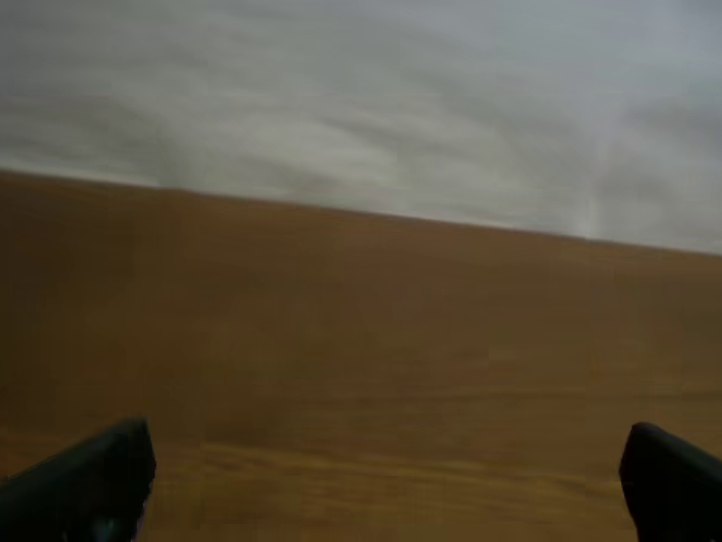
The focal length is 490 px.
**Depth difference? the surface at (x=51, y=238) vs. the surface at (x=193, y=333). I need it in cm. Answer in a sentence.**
Along the optical axis, the surface at (x=51, y=238) lies beyond the surface at (x=193, y=333) by 11.1 cm.

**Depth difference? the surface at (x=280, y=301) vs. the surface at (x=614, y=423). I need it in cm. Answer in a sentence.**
Along the optical axis, the surface at (x=280, y=301) lies beyond the surface at (x=614, y=423) by 10.2 cm.

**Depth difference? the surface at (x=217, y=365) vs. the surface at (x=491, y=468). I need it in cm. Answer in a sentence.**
Along the optical axis, the surface at (x=217, y=365) lies beyond the surface at (x=491, y=468) by 6.4 cm.

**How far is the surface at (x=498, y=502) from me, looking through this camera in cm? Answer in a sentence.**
Seen from the camera, the surface at (x=498, y=502) lies at a depth of 28.7 cm.

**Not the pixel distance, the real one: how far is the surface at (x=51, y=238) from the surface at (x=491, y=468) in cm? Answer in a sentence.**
The surface at (x=51, y=238) and the surface at (x=491, y=468) sit about 47.8 cm from each other.

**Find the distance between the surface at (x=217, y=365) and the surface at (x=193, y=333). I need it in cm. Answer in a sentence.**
Measured in 3D, the distance from the surface at (x=217, y=365) to the surface at (x=193, y=333) is 4.6 cm.

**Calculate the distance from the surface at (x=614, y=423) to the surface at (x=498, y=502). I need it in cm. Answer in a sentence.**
The distance from the surface at (x=614, y=423) to the surface at (x=498, y=502) is 12.4 cm.

